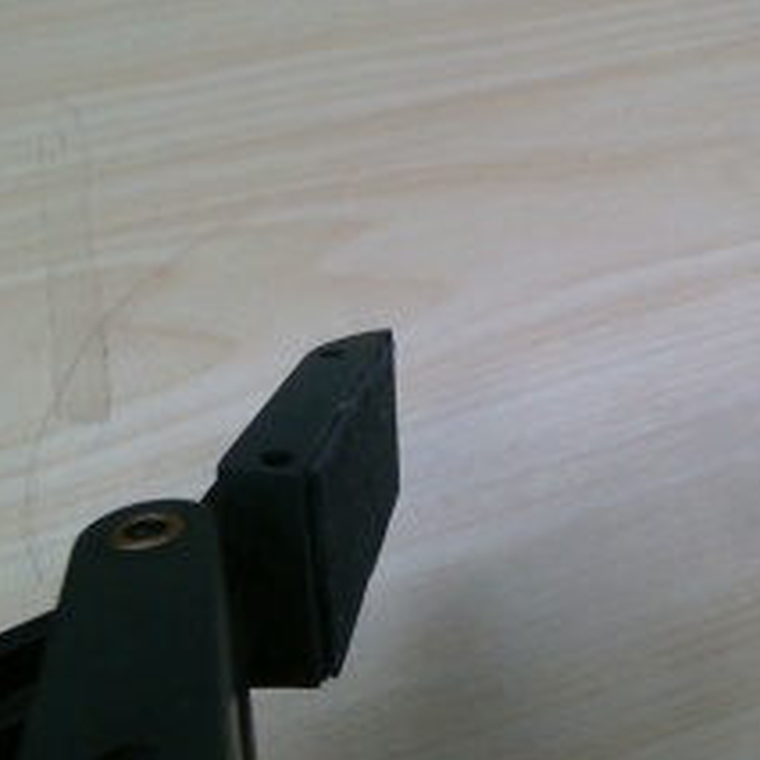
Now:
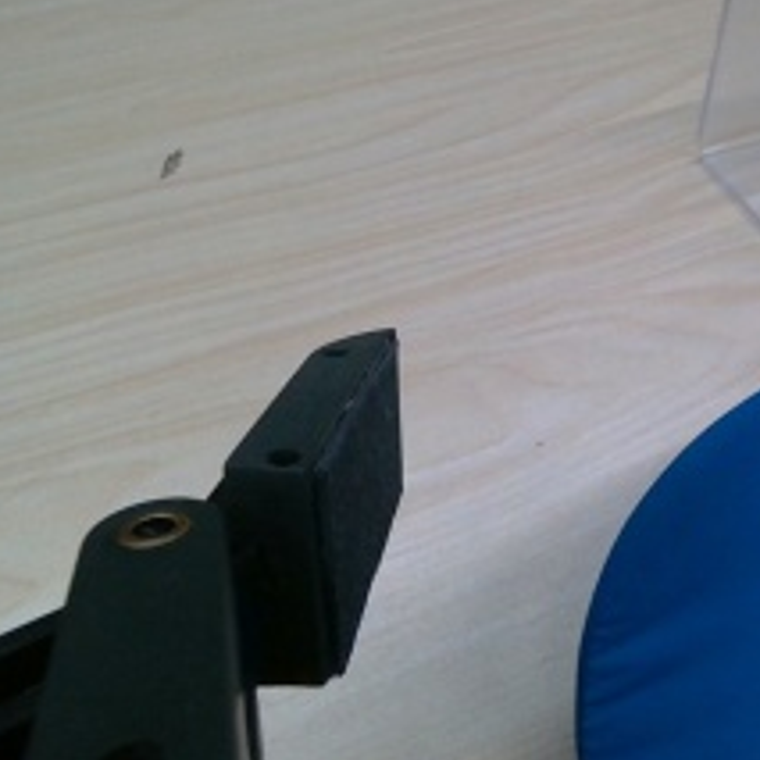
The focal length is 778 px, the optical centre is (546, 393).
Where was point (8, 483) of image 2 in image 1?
[192, 231]
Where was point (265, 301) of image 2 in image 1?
[476, 55]
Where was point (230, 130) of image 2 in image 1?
out of view
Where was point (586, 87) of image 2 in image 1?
out of view
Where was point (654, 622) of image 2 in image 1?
out of view
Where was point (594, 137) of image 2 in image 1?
out of view
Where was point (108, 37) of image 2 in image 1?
out of view
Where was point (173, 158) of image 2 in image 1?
out of view
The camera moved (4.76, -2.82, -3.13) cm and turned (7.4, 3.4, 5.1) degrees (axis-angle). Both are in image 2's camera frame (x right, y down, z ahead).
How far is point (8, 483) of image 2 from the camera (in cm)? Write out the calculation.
Match in image 1: (192, 231)
Lens distortion: small
With the camera's turn undone = (192, 231) rotated by (-7.4, -3.4, -5.1) degrees = (132, 365)
Shift in x = 132 − 8 = 124 px
Pixels from centre = 132 − 546 = -414 px
Depth = (focal length × move right − pixels from centre × move ahead) ÷ shift = (778 × 4.76 − (-414) × (-3.13)) ÷ 124 = (3703.28 − 1295.82) ÷ 124 = 2407.46 ÷ 124 = 19.4 cm
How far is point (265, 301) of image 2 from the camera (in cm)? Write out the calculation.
Match in image 1: (476, 55)
Lens distortion: small
With the camera's turn undone = (476, 55) rotated by (-7.4, -3.4, -5.1) degrees = (409, 176)
Shift in x = 409 − 265 = 144 px
Pixels from centre = 409 − 546 = -137 px
Depth = (focal length × move right − pixels from centre × move ahead) ÷ shift = (778 × 4.76 − (-137) × (-3.13)) ÷ 144 = (3703.28 − 428.81) ÷ 144 = 3274.47 ÷ 144 = 22.7 cm
